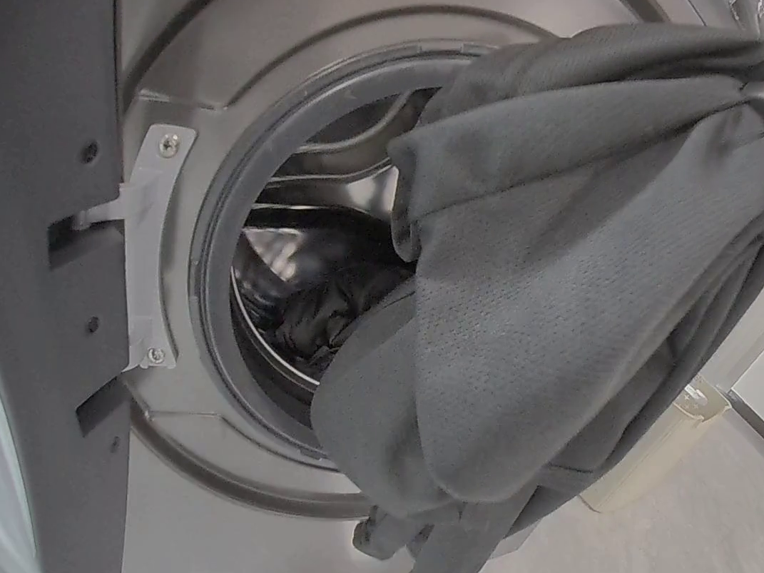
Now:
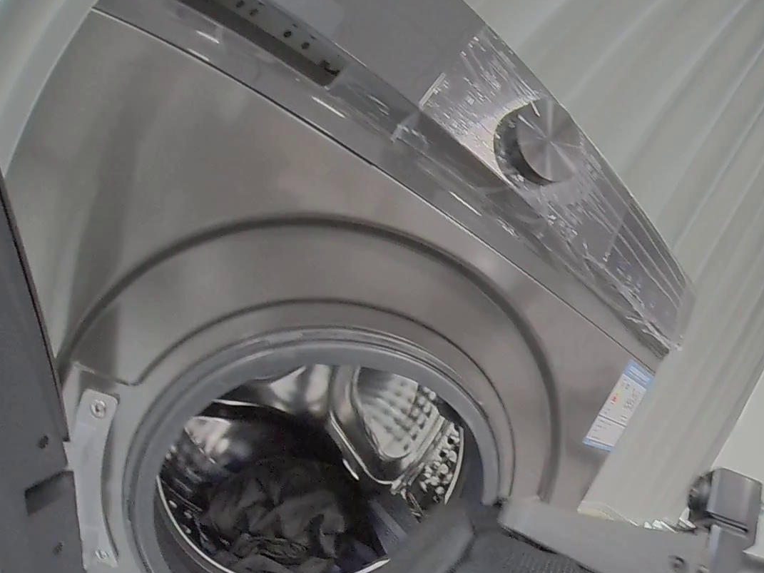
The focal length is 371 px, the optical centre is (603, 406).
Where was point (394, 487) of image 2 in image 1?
hidden
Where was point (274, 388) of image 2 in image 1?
[357, 189]
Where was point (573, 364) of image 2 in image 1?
hidden
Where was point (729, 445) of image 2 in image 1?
out of view
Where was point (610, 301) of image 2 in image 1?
out of view
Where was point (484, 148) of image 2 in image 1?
out of view
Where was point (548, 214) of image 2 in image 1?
out of view
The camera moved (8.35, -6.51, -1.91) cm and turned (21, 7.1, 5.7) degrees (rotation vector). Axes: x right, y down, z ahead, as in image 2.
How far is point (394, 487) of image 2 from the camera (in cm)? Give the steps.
Match in image 1: hidden, so can't triangulate
Depth by eye ≈ 58.9 cm
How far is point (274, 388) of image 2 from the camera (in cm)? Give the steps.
Match in image 1: (357, 189)
Lens distortion: too large to triangulate
Depth by eye ≈ 38.8 cm
